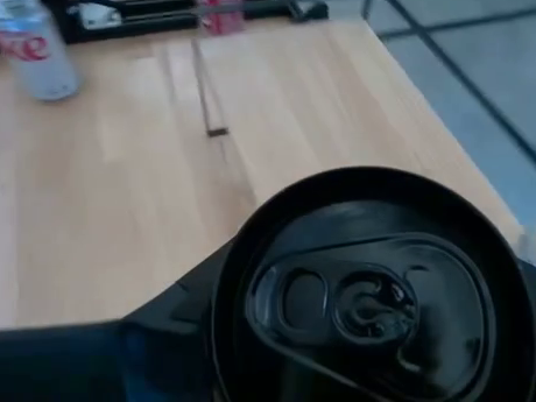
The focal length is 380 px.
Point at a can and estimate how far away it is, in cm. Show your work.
Pixel: (18, 21)
Edges: (7, 60), (56, 28)
Span in the image = √((56 - 7)² + (60 - 28)²) = 59 px
Real span ≈ 6.9 cm
Distance from the camera = focal length · real span / span in the image = 380 · 6.9 / 59 = 44.4 cm
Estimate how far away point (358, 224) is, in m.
0.099
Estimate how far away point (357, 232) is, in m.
0.098
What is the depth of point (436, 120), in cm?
35.8
